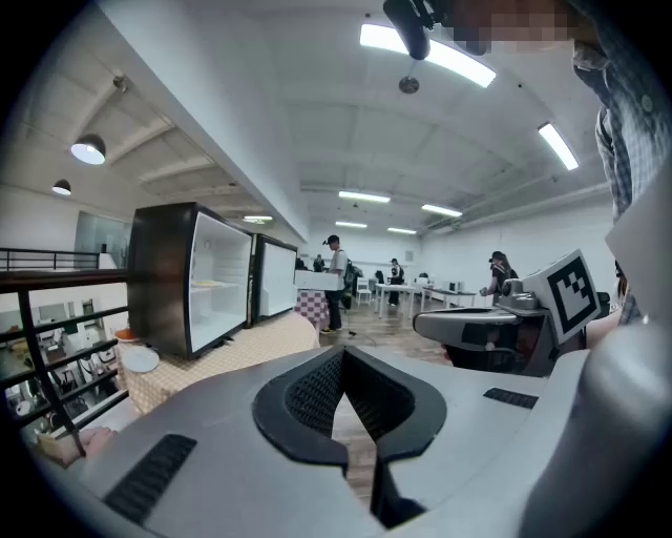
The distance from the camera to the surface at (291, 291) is 105 cm.
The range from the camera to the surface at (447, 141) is 214 cm.
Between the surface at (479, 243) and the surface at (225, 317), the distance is 598 cm.
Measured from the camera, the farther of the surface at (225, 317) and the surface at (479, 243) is the surface at (479, 243).
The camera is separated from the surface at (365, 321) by 325 cm.
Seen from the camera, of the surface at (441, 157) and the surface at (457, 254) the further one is the surface at (457, 254).
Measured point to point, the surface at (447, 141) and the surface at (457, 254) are 389 cm apart.
